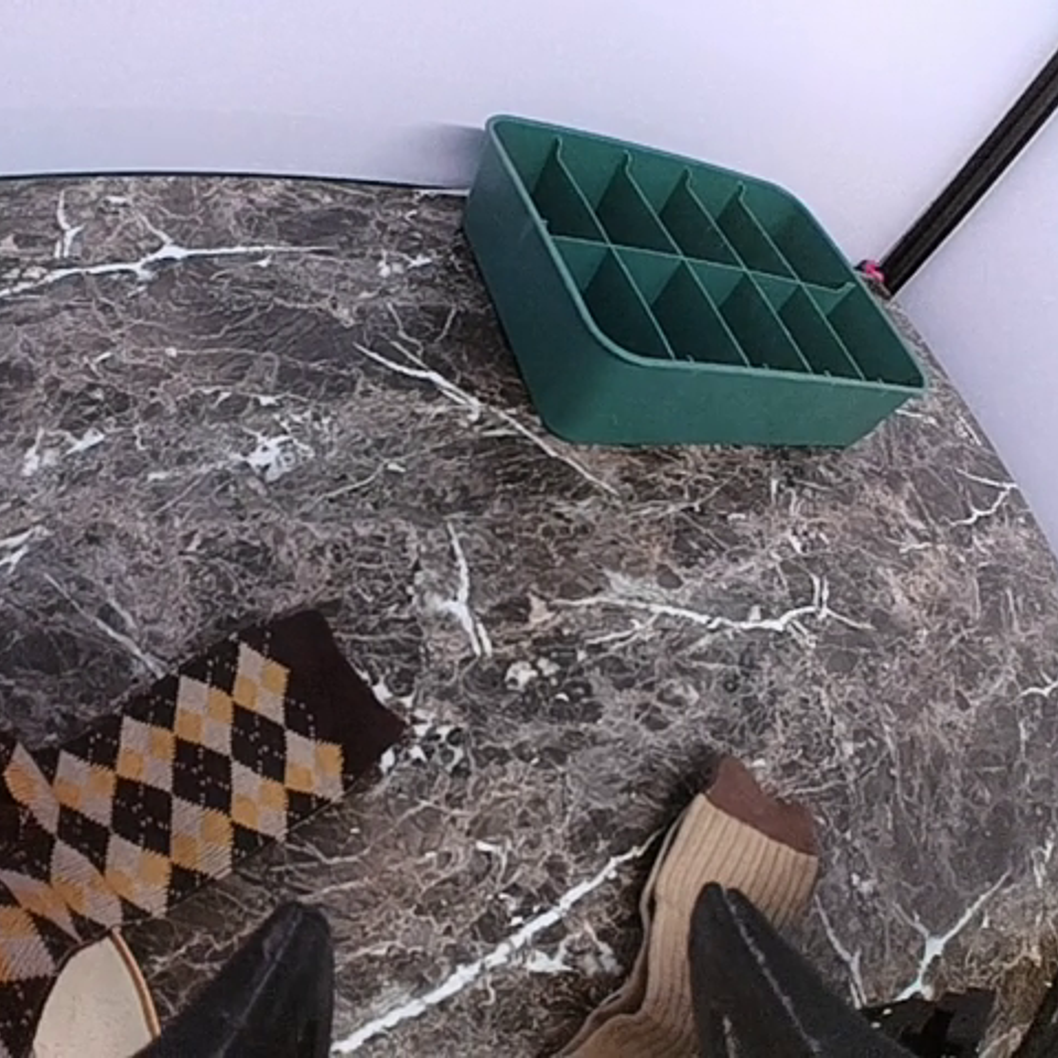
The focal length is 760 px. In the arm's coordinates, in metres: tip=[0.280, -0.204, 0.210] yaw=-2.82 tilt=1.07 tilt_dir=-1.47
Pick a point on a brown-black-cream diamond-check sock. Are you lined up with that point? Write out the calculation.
Brown-black-cream diamond-check sock: at (16, 854)
Where the gripper would land if it went straight down: (310, 966)
Offset right in the picture ≈ -0.104 m
Offset up in the picture ≈ 0.020 m
Picture right, in the arm's axes = (cos(yaw), sin(yaw)) = (cos(-2.82), sin(-2.82)) = (-0.949, -0.316)
Picture up, in the arm's axes = (-sin(yaw), cos(yaw)) = (0.316, -0.949)
Move = offset right * picture right + offset up * picture up = -0.104 * (-0.949, -0.316) + 0.020 * (0.316, -0.949) = (0.105, 0.014) m
New position = tip + move = (0.280, -0.204) + (0.105, 0.014) = (0.385, -0.190) m
Distance to move = sqrt(0.105^2 + 0.014^2) = 0.106 m
Lined up (within 0.02 m)? 0.106 >= 0.02, so no
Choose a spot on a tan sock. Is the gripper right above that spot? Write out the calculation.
Tan sock: at (750, 843)
Where the gripper would land if it went straight down: (310, 966)
Offset right in the picture ≈ 0.189 m
Offset up in the picture ≈ 0.053 m
Picture right, in the arm's axes = (cos(yaw), sin(yaw)) = (cos(-2.82), sin(-2.82)) = (-0.949, -0.316)
Picture up, in the arm's axes = (-sin(yaw), cos(yaw)) = (0.316, -0.949)
Move = offset right * picture right + offset up * picture up = 0.189 * (-0.949, -0.316) + 0.053 * (0.316, -0.949) = (-0.163, -0.110) m
New position = tip + move = (0.280, -0.204) + (-0.163, -0.110) = (0.117, -0.314) m
Distance to move = sqrt((-0.163)^2 + (-0.110)^2) = 0.197 m
Lined up (within 0.02 m)? 0.197 >= 0.02, so no
